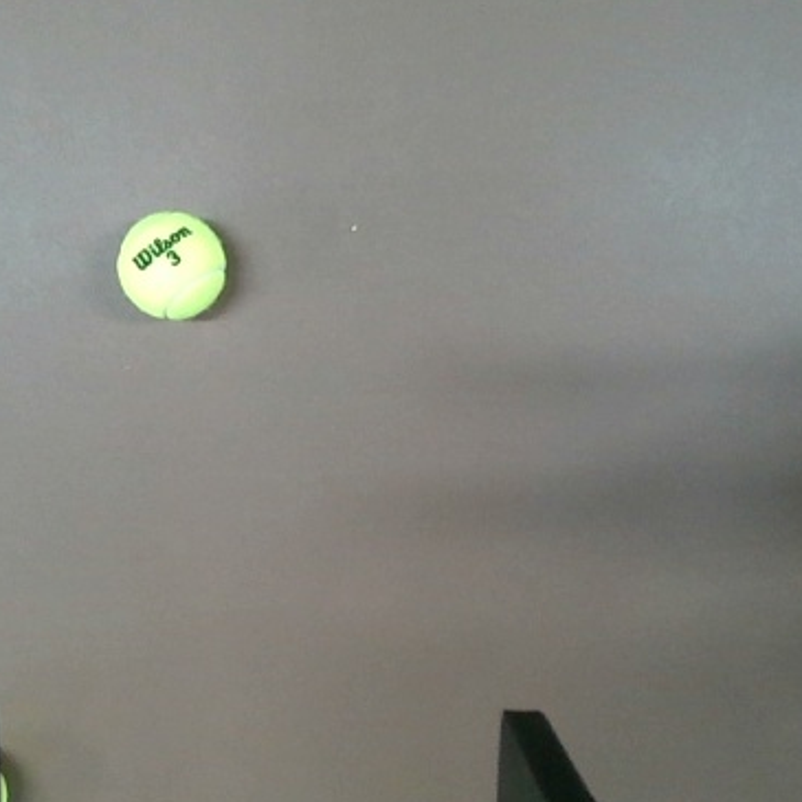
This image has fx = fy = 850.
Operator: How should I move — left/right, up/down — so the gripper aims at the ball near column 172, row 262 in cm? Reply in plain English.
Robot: 7.1 centimetres to the left and 13.6 centimetres up, then it's aligned.
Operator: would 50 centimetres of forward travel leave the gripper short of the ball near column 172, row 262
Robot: no
